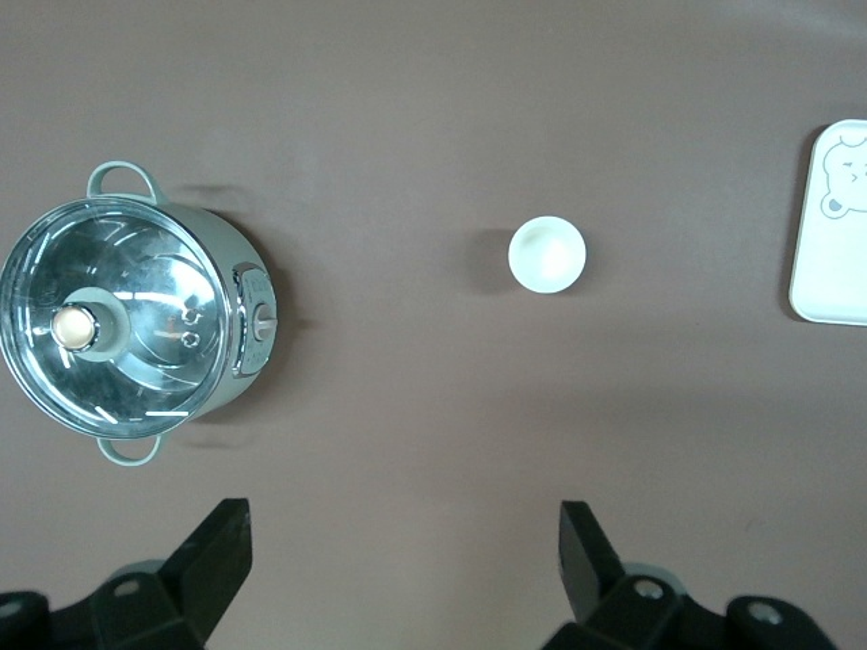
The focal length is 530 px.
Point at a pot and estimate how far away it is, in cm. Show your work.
Location: (140, 304)
Edges: (39, 406), (225, 221)
Size in pixels = sqrt((225 - 39)^2 + (406 - 221)^2) = 262 px
Real size ≈ 26.4 cm
Distance from the camera = focal length * real size / size in pixels = 530 * 26.4 / 262 = 53.4 cm
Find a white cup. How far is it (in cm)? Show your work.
Location: (546, 249)
Edges: (519, 282), (574, 228)
Size in pixels = sqrt((574 - 519)^2 + (282 - 228)^2) = 77 px
Real size ≈ 7.8 cm
Distance from the camera = focal length * real size / size in pixels = 530 * 7.8 / 77 = 53.7 cm
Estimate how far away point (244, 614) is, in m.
0.69
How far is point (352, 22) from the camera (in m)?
0.59
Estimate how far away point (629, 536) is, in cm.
64.6
